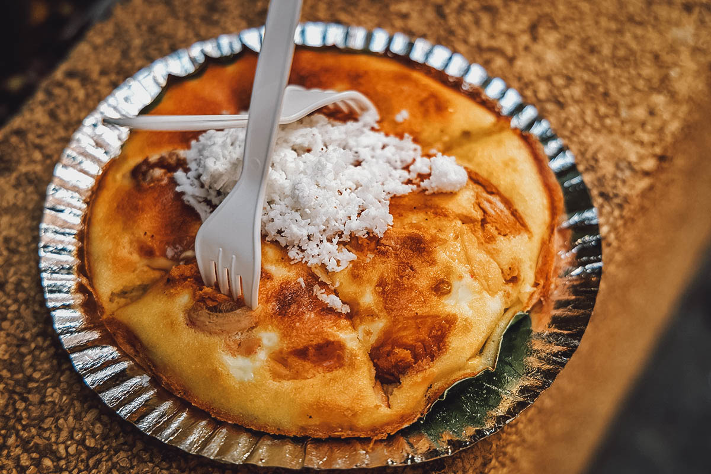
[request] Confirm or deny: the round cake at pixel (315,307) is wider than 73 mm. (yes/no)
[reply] yes
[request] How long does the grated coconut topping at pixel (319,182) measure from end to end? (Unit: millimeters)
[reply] 108 mm
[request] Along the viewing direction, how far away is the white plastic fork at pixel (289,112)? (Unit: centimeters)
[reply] 34.8 cm
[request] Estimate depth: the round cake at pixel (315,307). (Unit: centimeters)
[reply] 33.2 cm
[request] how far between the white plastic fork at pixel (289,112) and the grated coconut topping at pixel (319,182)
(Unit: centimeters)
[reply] 3.4 cm
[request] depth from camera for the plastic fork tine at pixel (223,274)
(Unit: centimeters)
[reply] 33.1 cm
